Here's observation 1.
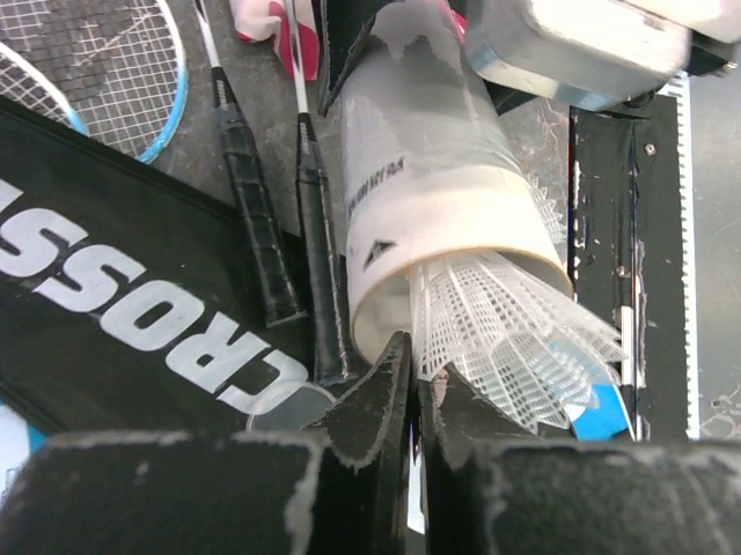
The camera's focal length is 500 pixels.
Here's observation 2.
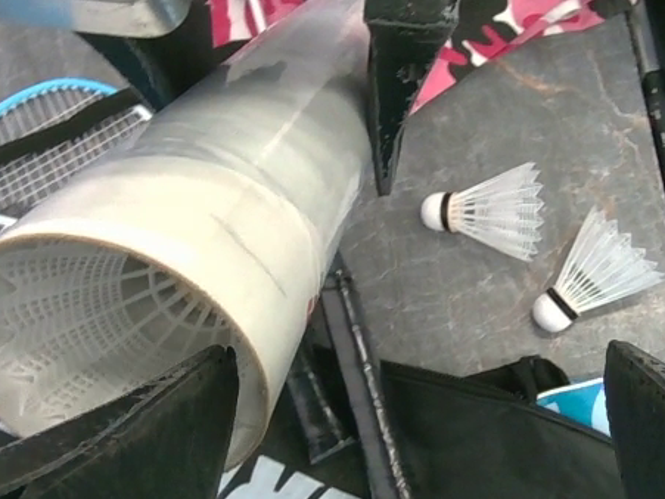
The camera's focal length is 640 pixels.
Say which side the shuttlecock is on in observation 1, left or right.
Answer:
right
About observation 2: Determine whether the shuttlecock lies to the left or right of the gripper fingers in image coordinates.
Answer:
right
